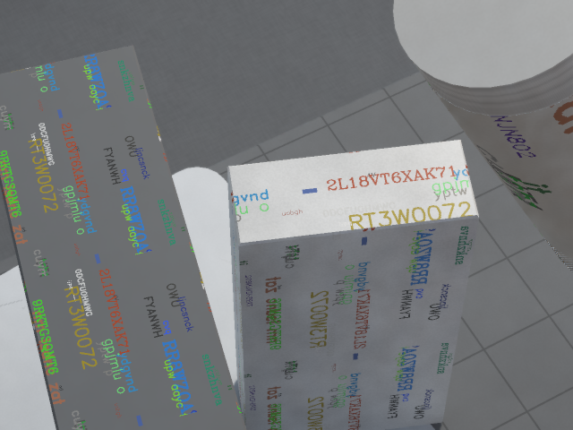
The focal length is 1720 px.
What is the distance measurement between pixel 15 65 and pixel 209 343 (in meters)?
1.437

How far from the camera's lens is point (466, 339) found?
85.1 cm

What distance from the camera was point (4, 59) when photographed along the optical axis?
193.1 cm

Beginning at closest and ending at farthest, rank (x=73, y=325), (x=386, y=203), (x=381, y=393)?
(x=73, y=325), (x=386, y=203), (x=381, y=393)

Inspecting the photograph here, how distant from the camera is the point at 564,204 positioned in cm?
49.5

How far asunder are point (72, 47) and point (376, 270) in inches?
50.92

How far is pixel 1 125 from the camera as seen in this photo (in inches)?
22.67

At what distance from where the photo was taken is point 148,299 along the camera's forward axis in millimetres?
540

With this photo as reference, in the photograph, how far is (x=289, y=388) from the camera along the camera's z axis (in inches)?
30.40

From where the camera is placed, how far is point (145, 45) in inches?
76.47

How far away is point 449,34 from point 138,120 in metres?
0.155

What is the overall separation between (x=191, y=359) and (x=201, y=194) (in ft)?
1.219

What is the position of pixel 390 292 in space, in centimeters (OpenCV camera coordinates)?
(4.3, 3.2, 71.1)

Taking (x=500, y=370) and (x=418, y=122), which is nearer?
(x=500, y=370)

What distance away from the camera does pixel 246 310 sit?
0.707 metres

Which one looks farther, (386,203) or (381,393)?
(381,393)

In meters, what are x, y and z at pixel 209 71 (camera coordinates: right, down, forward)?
(-0.086, -0.160, 1.923)

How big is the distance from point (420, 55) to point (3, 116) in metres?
0.179

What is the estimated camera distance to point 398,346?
753mm

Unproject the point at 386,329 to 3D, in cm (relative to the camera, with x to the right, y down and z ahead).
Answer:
(4.3, 4.9, 73.8)

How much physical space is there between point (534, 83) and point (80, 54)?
1.532 m

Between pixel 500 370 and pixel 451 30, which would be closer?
pixel 451 30

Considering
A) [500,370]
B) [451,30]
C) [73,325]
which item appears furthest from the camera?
[500,370]
